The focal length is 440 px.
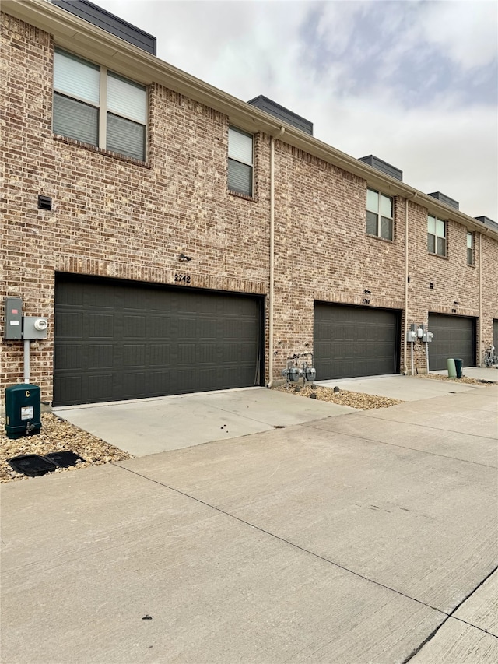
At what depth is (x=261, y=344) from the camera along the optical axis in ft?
35.2

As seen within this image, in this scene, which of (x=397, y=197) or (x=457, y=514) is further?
(x=397, y=197)

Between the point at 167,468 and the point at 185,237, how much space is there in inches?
214

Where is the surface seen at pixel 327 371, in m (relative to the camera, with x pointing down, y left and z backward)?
(1.11, -2.19, -12.41)

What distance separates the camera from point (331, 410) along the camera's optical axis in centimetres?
841

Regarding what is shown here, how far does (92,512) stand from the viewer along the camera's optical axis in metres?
3.62

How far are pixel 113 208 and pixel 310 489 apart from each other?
6.09m

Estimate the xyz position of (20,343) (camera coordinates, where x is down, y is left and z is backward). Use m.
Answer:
(0.18, 3.58, -6.96)

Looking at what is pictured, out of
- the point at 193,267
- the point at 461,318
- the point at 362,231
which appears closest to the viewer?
the point at 193,267

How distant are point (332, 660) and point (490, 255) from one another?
2123cm

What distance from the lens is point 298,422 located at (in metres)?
7.32

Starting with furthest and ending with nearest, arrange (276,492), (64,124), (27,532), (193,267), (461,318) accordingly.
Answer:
(461,318), (193,267), (64,124), (276,492), (27,532)

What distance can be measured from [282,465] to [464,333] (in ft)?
52.4

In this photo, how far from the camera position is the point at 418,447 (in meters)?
5.91

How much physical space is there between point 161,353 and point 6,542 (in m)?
5.93

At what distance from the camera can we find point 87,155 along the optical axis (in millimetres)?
7707

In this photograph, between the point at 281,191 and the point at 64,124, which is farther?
the point at 281,191

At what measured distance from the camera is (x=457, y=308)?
17.4 m

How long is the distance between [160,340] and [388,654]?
736 centimetres

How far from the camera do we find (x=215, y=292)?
980cm

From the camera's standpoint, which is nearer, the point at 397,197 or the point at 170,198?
the point at 170,198

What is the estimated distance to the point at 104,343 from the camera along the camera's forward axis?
26.7 ft

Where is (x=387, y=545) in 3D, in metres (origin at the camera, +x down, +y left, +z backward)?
(1.55, -1.00, -3.23)
